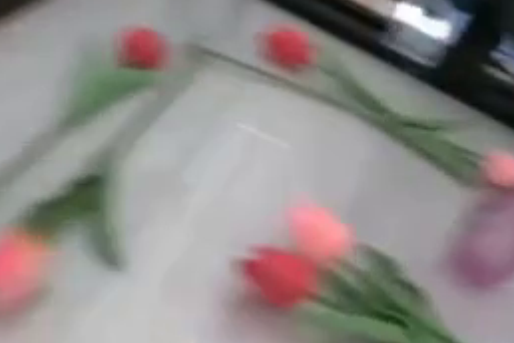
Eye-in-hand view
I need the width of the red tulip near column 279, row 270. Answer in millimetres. 42 millimetres.
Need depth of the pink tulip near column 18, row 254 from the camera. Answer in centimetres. 32.2 centimetres.
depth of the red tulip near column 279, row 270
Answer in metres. 0.378 metres.
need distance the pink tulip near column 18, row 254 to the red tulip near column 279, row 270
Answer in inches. 5.6 inches.
